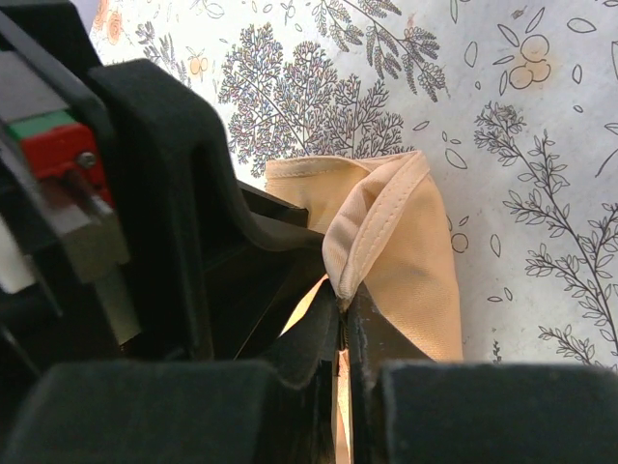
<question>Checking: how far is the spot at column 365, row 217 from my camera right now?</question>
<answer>13.3 cm</answer>
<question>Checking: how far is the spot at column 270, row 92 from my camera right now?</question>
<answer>23.0 cm</answer>
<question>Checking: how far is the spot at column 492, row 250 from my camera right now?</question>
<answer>14.7 cm</answer>
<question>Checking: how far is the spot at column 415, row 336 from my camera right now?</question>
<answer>14.0 cm</answer>
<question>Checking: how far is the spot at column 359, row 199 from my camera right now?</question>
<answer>13.5 cm</answer>
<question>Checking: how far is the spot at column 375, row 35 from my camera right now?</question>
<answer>18.0 cm</answer>
